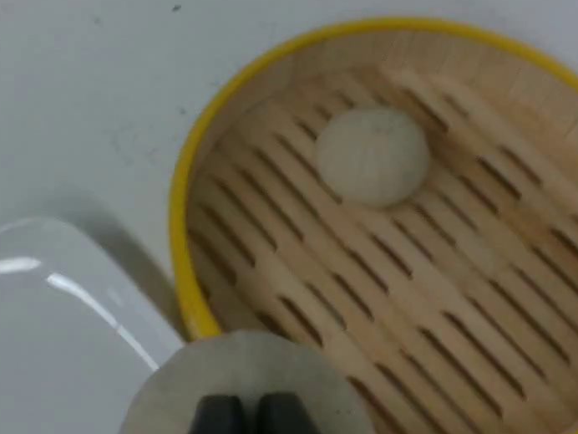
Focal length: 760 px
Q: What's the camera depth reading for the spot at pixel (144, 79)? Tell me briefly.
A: Maybe 43.6 centimetres.
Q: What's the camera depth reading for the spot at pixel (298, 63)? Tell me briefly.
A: Maybe 38.1 centimetres.
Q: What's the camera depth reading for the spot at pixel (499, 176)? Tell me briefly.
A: Maybe 39.2 centimetres.
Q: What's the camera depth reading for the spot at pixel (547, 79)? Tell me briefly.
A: Maybe 37.5 centimetres.
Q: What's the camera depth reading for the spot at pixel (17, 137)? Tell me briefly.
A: Maybe 41.5 centimetres.
